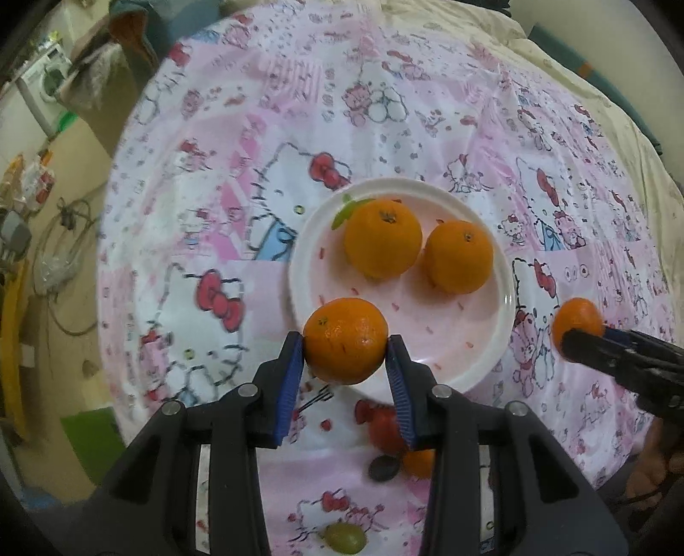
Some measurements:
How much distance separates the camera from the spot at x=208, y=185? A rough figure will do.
8 inches.

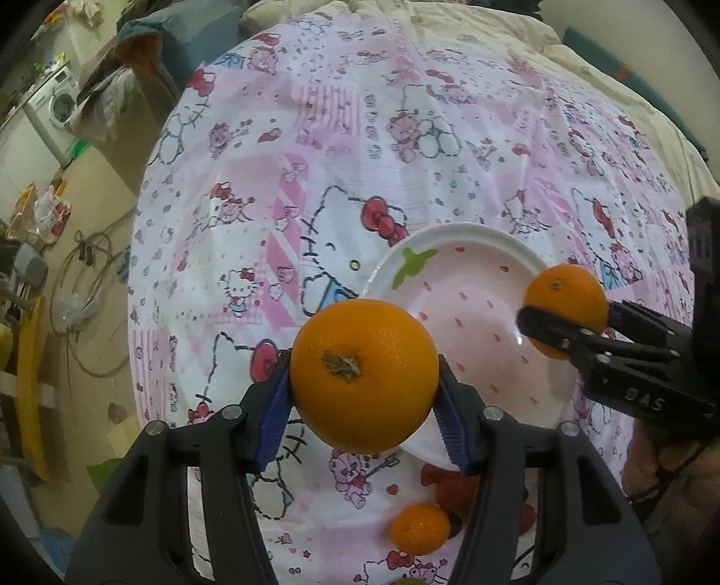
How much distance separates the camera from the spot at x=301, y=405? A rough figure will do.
4 inches.

